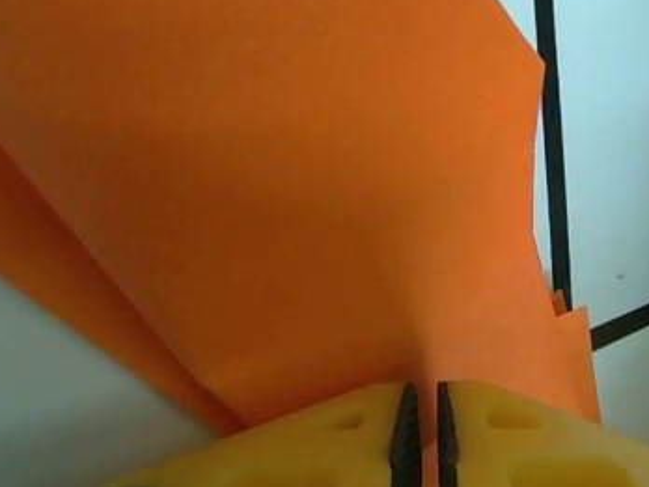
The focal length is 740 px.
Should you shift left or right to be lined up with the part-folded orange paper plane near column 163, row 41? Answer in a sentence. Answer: From the hand's current position, the part-folded orange paper plane near column 163, row 41 is to the left.
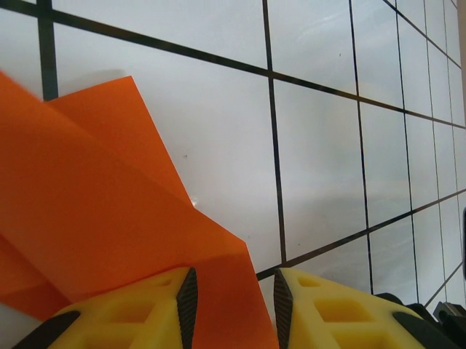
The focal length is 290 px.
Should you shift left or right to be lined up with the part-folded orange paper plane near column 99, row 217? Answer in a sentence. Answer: From the hand's current position, the part-folded orange paper plane near column 99, row 217 is to the left.
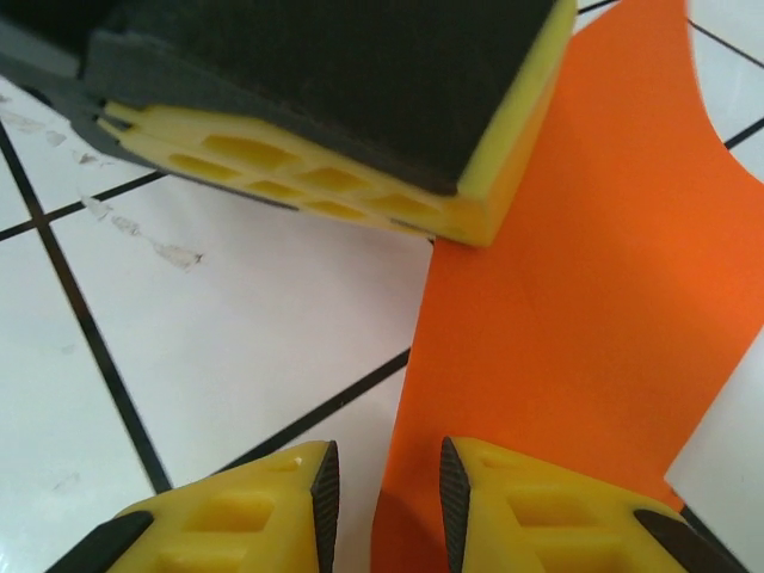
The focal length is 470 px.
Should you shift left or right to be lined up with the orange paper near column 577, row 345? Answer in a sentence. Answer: From the hand's current position, the orange paper near column 577, row 345 is to the right.
